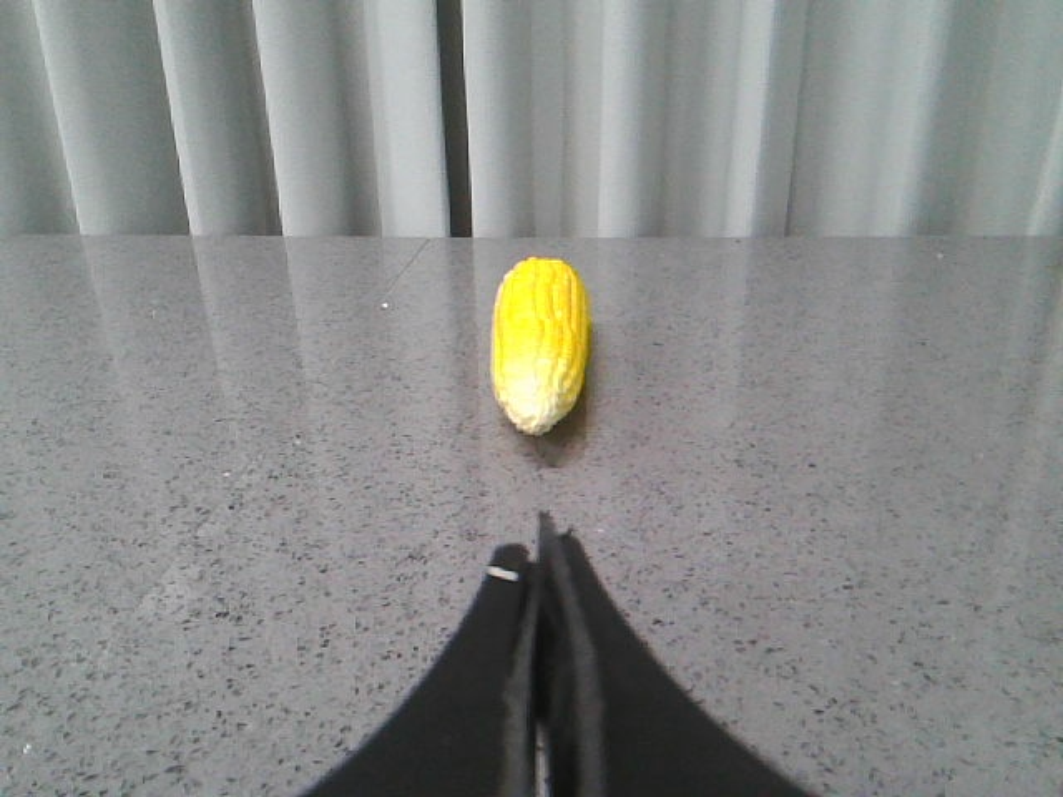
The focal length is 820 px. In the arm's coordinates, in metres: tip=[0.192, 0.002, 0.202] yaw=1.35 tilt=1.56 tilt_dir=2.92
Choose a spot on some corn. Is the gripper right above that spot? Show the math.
Corn: at (542, 341)
Spot straight below the gripper: below the image
Gap right in the image ≈ 0.000 m
Gap up in the image ≈ 0.253 m
Image right, in the arm's axes = (cos(yaw), sin(yaw)) = (cos(1.35), sin(1.35)) = (0.219, 0.976)
Image up, in the arm's axes = (-sin(yaw), cos(yaw)) = (-0.976, 0.219)
Move = gap right × image right + gap up × image up = 0.000 × (0.219, 0.976) + 0.253 × (-0.976, 0.219) = (-0.247, 0.055) m
New position = tip + move = (0.192, 0.002) + (-0.247, 0.055) = (-0.055, 0.057) m
Distance to move = √((-0.247)² + 0.055²) = 0.253 m
Lined up (within 0.02 m)? 0.253 ≥ 0.02, so no
